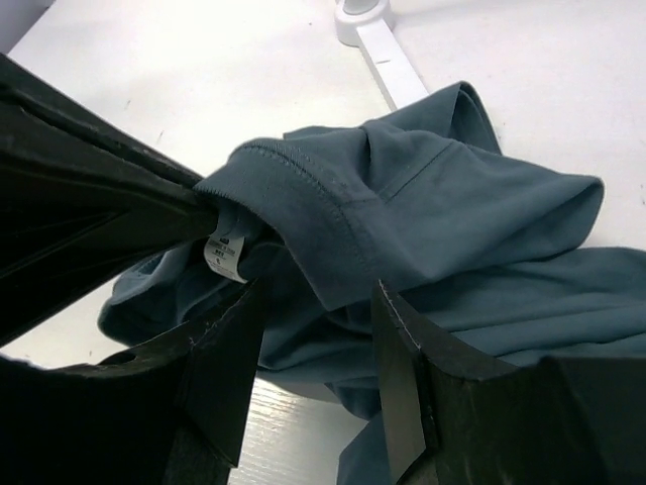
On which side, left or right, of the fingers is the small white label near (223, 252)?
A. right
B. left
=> B
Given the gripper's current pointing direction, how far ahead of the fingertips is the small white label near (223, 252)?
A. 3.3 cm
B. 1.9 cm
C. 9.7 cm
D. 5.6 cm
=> B
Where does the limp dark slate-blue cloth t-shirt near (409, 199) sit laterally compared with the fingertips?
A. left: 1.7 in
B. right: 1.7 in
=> B
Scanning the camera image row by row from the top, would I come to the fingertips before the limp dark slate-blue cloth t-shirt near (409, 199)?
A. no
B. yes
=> A
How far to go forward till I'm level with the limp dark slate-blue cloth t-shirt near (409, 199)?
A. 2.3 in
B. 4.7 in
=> A
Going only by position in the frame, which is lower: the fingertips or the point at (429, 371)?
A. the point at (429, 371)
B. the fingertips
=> A
